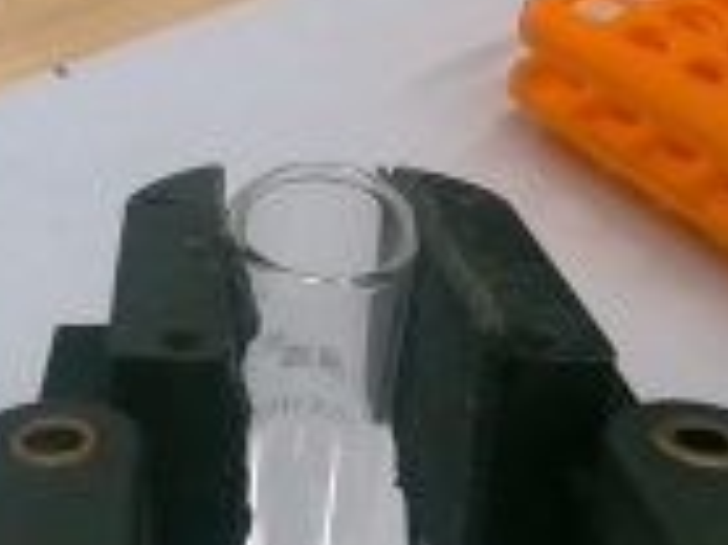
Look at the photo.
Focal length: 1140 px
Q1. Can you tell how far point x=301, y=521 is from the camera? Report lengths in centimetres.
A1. Around 11.1 centimetres.

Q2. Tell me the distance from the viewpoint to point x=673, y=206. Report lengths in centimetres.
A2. Around 36.2 centimetres.

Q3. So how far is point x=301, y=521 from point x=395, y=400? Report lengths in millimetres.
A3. Around 15 millimetres.

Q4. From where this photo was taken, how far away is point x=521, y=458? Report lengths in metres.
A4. Around 0.084 metres.

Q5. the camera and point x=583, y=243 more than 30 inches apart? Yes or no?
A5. No.

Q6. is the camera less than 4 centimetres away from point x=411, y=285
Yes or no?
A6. No.

